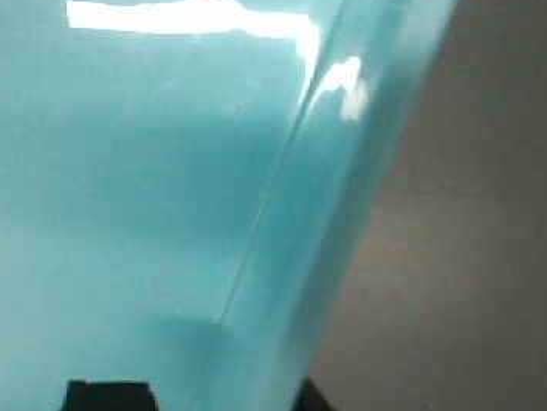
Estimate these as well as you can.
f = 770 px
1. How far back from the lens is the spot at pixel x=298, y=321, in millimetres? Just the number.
104
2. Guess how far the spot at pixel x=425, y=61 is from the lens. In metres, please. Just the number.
0.173
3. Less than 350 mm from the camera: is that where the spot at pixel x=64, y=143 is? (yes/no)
yes
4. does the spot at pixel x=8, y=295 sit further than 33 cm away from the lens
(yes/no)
no
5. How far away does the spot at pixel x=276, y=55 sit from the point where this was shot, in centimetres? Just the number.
18.4
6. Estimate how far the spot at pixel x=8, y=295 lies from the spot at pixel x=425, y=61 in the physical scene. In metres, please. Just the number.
0.114
